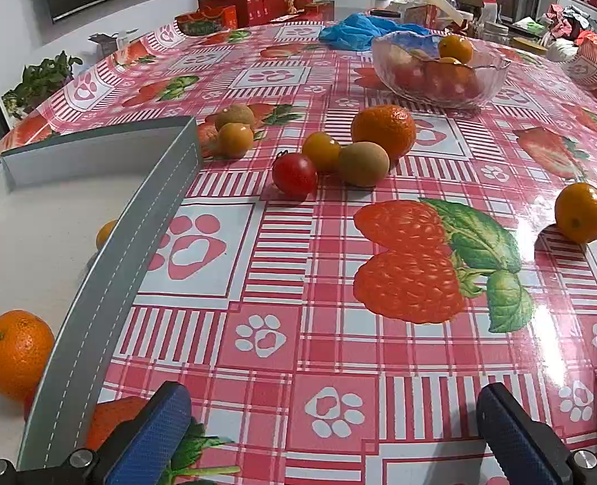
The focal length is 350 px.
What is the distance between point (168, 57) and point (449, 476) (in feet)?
1.960

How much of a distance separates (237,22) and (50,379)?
232.7 cm

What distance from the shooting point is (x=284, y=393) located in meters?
0.113

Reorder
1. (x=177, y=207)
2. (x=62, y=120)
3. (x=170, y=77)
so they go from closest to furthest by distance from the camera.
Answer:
(x=177, y=207)
(x=62, y=120)
(x=170, y=77)

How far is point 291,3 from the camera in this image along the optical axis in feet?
7.724

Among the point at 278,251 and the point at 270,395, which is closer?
the point at 270,395

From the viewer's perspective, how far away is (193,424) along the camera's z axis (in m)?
0.106

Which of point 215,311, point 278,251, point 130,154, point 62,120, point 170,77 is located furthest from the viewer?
point 170,77

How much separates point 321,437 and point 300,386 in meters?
0.020

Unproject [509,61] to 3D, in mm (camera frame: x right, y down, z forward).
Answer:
(329, -312, 436)

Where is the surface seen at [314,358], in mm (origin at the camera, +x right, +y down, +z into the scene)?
(5, 42, 121)

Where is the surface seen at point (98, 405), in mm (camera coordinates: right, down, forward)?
(-83, 61, 111)

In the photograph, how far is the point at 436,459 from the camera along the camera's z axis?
0.296 feet

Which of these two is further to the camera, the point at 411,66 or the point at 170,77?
the point at 170,77

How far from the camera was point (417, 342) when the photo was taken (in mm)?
122

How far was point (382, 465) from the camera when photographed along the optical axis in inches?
3.61

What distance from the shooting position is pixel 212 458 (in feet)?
0.318

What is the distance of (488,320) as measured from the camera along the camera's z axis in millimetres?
125

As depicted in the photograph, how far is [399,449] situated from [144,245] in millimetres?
138

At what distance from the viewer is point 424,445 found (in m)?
0.094

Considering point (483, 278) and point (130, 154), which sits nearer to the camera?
point (483, 278)

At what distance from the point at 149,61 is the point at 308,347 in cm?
52.7

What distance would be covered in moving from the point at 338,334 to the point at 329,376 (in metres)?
0.018
